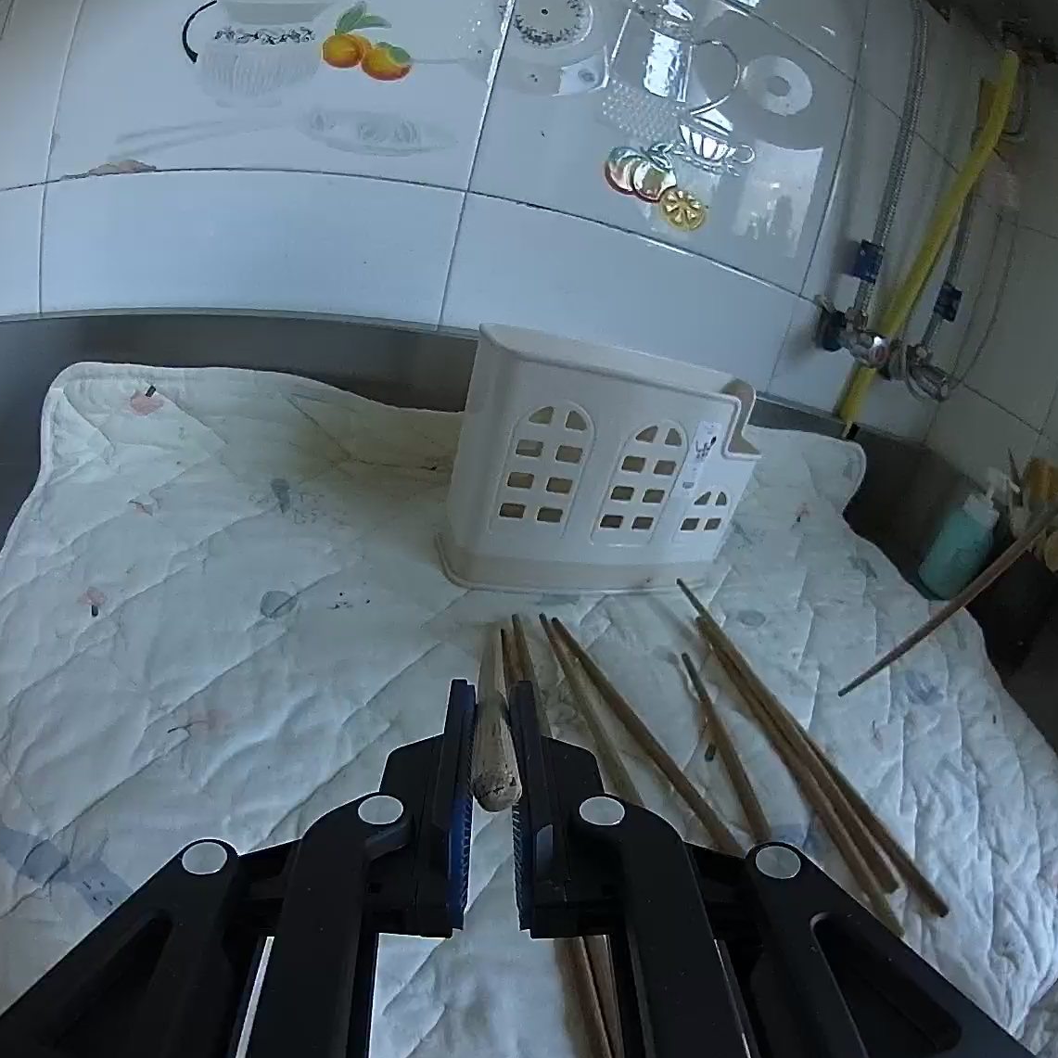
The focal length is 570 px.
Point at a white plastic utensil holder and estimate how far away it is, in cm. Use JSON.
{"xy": [597, 469], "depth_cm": 30.9}
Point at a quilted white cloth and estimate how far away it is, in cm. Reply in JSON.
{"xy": [194, 622], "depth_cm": 26.0}
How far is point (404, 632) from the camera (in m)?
0.292
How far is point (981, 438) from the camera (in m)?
0.520
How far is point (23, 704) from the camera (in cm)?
18.6
